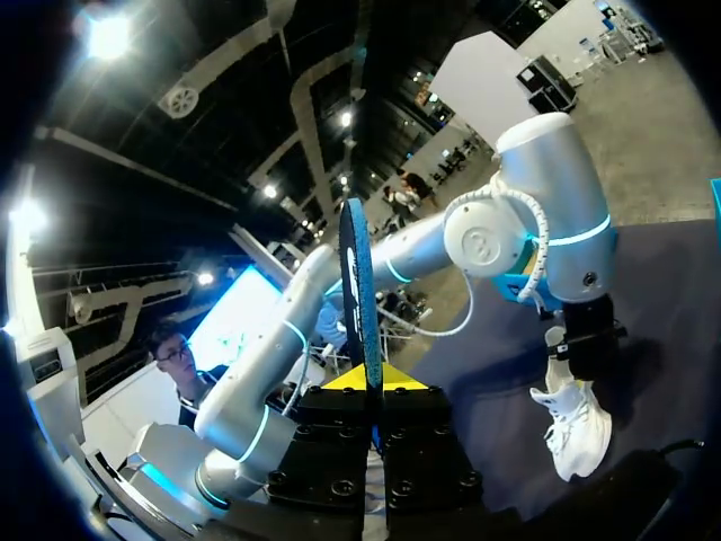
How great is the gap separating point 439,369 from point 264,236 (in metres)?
7.157

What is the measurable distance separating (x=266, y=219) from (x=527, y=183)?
745.1 cm

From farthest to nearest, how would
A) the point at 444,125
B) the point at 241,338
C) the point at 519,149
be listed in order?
the point at 444,125 → the point at 241,338 → the point at 519,149

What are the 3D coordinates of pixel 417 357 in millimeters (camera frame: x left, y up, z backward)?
(-449, -883, -2470)

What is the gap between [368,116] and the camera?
21.240 ft

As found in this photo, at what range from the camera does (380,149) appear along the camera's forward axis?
23.366ft

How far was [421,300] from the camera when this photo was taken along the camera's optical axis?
3482 millimetres

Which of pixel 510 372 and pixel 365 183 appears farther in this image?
pixel 365 183

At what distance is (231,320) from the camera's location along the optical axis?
1585 millimetres

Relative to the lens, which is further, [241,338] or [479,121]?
[479,121]

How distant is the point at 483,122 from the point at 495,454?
6481mm

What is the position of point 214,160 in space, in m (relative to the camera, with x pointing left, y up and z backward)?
(3.559, 2.564, -3.861)

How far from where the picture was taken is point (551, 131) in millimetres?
129

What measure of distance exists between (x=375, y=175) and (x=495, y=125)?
418.0 centimetres

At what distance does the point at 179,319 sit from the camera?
18.178 ft

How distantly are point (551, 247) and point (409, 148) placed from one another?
26.294 ft

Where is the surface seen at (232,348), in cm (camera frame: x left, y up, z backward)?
(112.4, -56.1, -155.3)

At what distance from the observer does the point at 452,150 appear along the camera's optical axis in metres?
6.122

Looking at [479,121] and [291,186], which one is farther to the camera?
[291,186]

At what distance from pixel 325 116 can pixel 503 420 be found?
692.8 cm

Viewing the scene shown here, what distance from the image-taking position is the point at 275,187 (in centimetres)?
598.8

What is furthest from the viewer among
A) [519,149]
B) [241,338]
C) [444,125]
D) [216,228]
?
[444,125]

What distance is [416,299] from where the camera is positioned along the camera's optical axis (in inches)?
145.56
